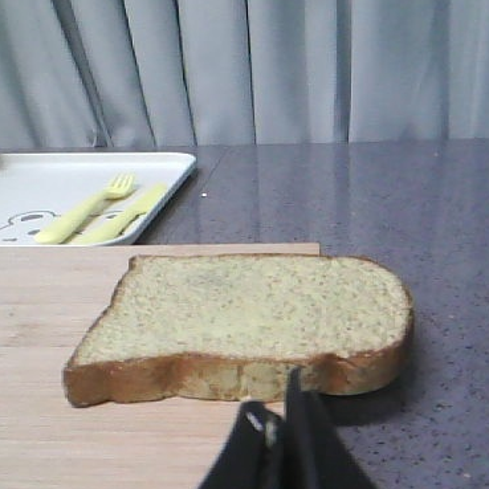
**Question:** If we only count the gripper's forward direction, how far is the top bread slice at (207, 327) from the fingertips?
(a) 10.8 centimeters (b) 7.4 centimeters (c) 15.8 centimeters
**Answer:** (c)

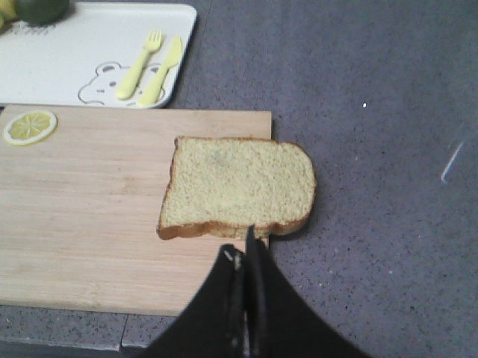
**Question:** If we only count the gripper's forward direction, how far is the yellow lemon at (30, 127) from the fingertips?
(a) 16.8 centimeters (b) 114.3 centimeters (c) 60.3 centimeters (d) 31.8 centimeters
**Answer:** (d)

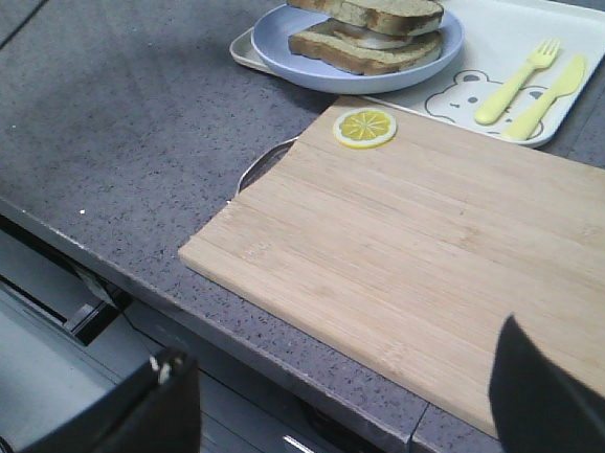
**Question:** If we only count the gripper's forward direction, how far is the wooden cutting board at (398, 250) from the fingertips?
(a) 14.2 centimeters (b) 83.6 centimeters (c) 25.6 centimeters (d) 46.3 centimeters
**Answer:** (c)

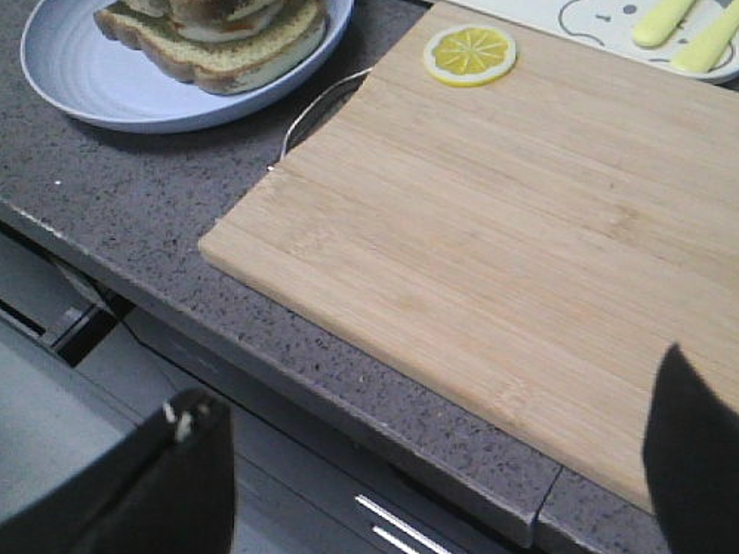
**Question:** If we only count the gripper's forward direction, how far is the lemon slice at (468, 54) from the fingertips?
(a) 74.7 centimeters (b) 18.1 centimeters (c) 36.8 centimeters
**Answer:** (c)

